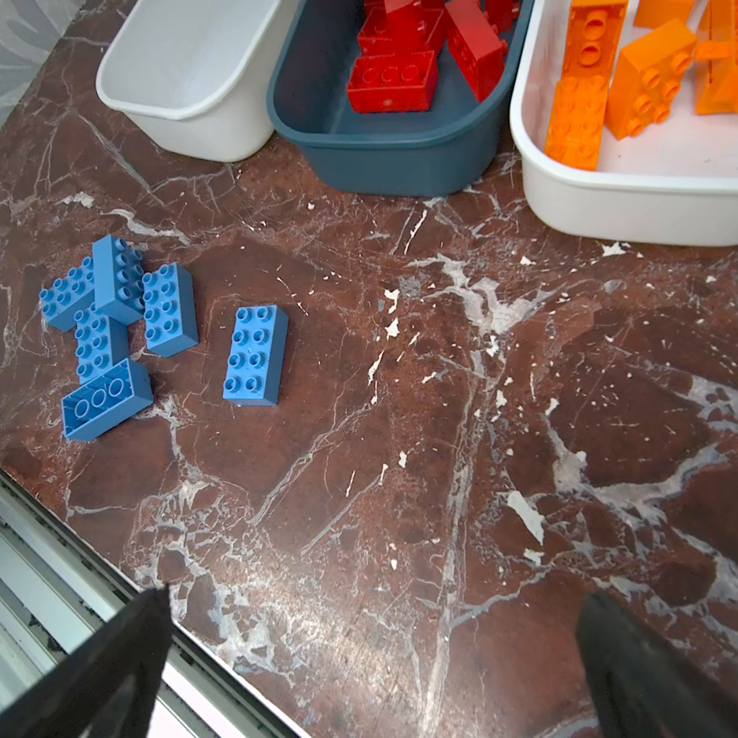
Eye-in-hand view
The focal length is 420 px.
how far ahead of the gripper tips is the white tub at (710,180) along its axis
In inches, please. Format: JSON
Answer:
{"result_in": 5.4}
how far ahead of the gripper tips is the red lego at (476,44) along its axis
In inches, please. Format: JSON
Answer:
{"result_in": 11.4}
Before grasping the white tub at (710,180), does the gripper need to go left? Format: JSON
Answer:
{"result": false}
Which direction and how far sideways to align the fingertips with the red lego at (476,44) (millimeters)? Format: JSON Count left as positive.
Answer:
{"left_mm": -79}
